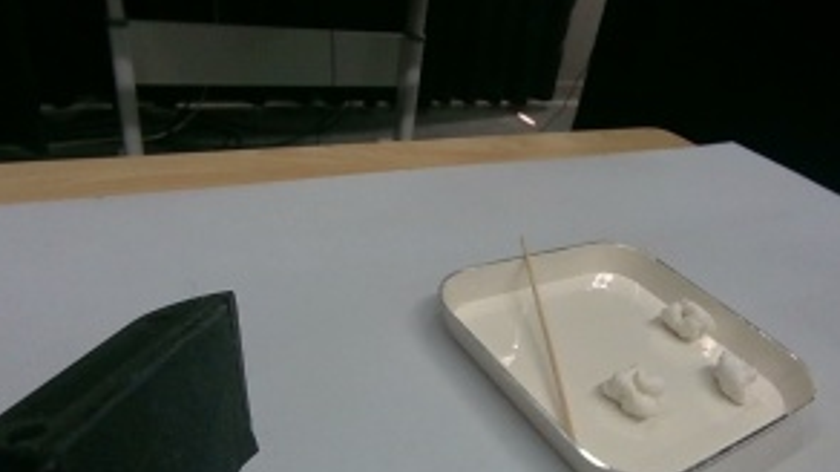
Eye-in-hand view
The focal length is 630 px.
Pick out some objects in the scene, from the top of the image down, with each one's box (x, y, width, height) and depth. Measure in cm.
- white cotton ball: [662, 299, 54, 41], 34.7 cm
- white cotton ball: [713, 348, 44, 58], 30.8 cm
- white cotton ball: [601, 368, 64, 52], 28.6 cm

